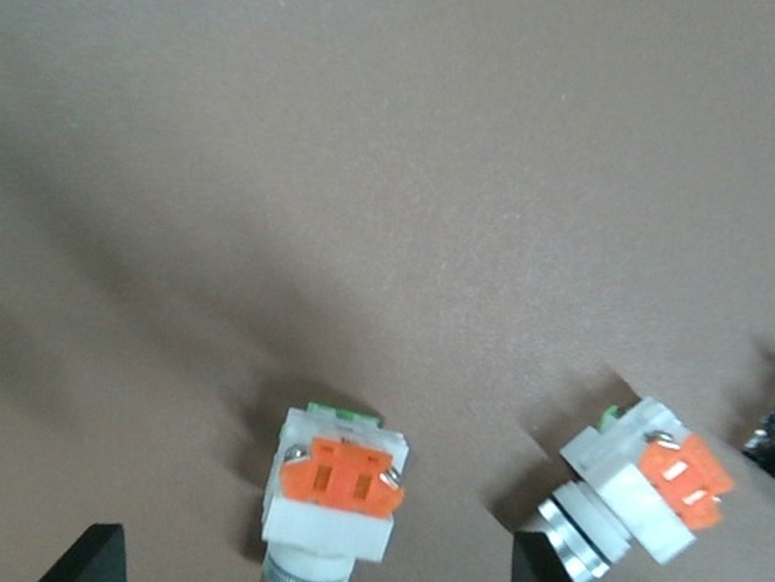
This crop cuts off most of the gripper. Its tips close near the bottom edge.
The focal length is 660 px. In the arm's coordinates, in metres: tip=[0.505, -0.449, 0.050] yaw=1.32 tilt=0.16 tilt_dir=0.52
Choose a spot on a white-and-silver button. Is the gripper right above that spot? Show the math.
White-and-silver button: at (329, 501)
Where the gripper would land: (315, 522)
Error right in the image ~ 0.004 m
Error up in the image ~ 0.006 m
Image right, in the arm's axes = (cos(yaw), sin(yaw)) = (cos(1.32), sin(1.32)) = (0.248, 0.969)
Image up, in the arm's axes = (-sin(yaw), cos(yaw)) = (-0.969, 0.248)
Move = error right * image right + error up * image up = 0.004 * (0.248, 0.969) + 0.006 * (-0.969, 0.248) = (-0.005, 0.005) m
New position = tip + move = (0.505, -0.449) + (-0.005, 0.005) = (0.500, -0.444) m
Distance to move = sqrt((-0.005)**2 + 0.005**2) = 0.007 m
Lined up (within 0.02 m)? 0.007 < 0.02, so yes
